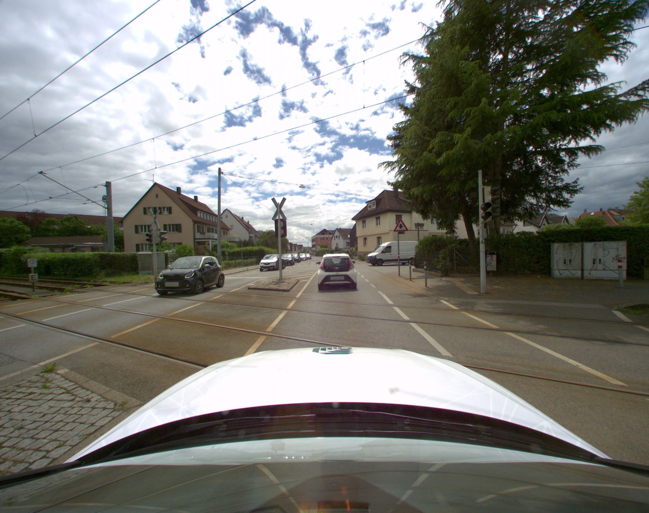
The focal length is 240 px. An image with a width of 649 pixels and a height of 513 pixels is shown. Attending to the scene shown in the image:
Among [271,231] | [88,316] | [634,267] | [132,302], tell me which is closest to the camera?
[88,316]

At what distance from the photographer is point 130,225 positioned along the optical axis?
3715 centimetres

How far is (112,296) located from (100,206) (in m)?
13.4

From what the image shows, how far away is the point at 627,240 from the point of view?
8946 mm

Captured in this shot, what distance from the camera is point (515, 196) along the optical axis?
12296 mm

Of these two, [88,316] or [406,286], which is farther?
[406,286]

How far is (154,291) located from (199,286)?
2569 mm

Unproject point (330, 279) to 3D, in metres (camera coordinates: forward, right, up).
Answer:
(9.39, 0.07, -0.92)

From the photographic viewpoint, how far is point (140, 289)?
458 inches

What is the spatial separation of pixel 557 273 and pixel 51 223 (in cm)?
7064

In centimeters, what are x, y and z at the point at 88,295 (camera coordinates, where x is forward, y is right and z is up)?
(1002, -994, -165)

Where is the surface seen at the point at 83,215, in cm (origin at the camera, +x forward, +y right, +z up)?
(5656, -5734, 900)

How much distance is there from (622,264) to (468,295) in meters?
4.62

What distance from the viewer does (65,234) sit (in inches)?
1874

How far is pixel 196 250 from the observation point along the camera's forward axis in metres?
38.8

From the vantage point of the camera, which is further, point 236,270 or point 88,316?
point 236,270

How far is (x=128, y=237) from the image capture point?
3711 cm

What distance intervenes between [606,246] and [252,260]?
3381 centimetres

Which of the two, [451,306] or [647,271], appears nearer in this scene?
[451,306]

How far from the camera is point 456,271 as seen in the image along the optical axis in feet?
38.1

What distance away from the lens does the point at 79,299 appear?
909 centimetres

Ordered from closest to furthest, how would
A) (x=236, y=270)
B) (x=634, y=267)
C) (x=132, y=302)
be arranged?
(x=132, y=302), (x=634, y=267), (x=236, y=270)

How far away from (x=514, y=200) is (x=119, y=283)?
23.3 m
